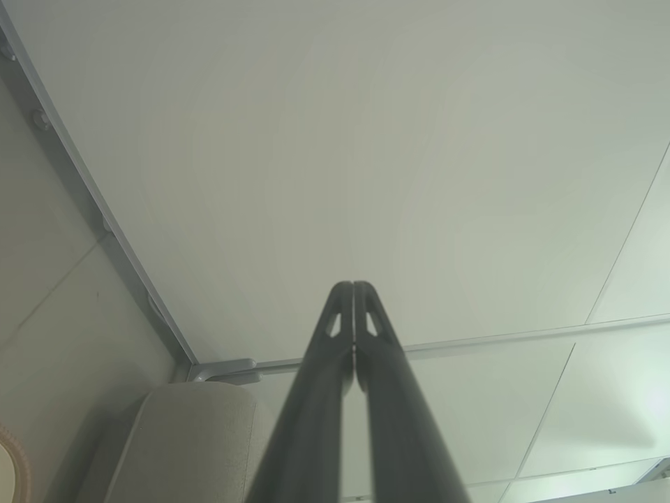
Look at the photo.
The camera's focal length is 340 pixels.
Input: What depth does the camera see the spot at 172,351 at in centimeters?
Output: 97.2
Input: How much distance separates the camera from the spot at 522,416 in centimeters?
Output: 112.4
Input: Could you estimate how far the spot at 139,219 is from the camera in centimeters?
Output: 69.9
Input: distance camera the spot at 522,82
Answer in centimeters.
Output: 52.0
Input: the spot at 377,124 vs the spot at 220,337, which is further away
Output: spot at 220,337
Input: So how far is the spot at 522,82 from the spot at 139,219 in centimeters?
Output: 74.1
Input: How far is it from the spot at 172,351 over to the spot at 220,337 in centimeters?
Output: 16.2
Input: Tell me how far into the scene the spot at 560,200 sits, measured from the camera. Answer in centimeters.
Output: 64.7
